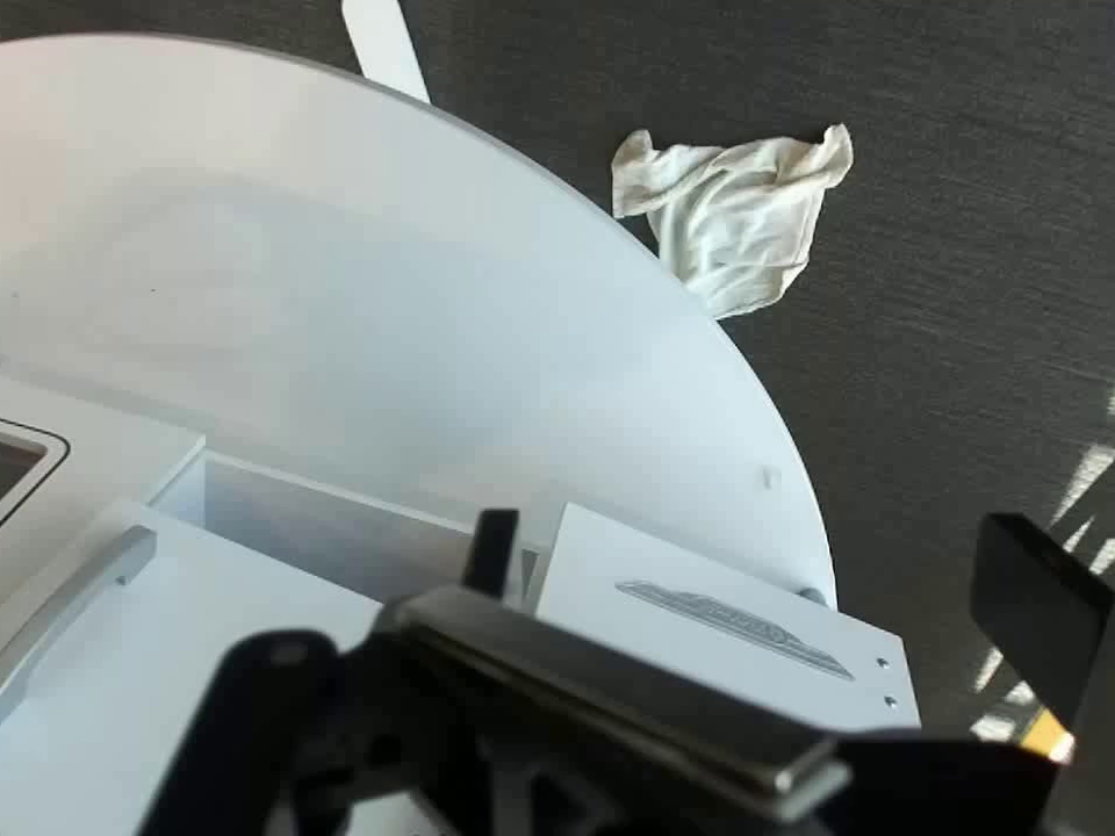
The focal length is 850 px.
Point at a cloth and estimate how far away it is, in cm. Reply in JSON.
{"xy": [728, 201], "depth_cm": 123.6}
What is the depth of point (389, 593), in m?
0.63
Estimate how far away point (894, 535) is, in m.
1.51
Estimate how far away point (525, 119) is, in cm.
123.7
